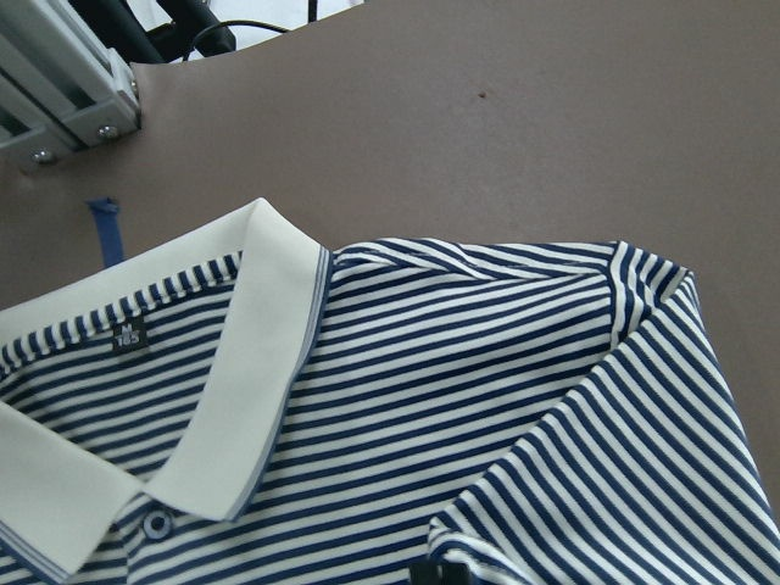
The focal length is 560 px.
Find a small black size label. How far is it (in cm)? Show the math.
Pixel: (128, 340)
Edges: (112, 340), (145, 331)
Size in the image = √((145 - 112)² + (340 - 331)²) = 34 px
Actual size ≈ 1.4 cm
Depth = focal length × actual size / size in the image = 560 × 1.4 / 34 = 23.1 cm
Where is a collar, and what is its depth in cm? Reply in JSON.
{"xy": [63, 494], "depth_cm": 21.9}
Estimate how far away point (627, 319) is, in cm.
20.7
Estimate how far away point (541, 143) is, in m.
0.252
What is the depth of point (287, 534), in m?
0.209
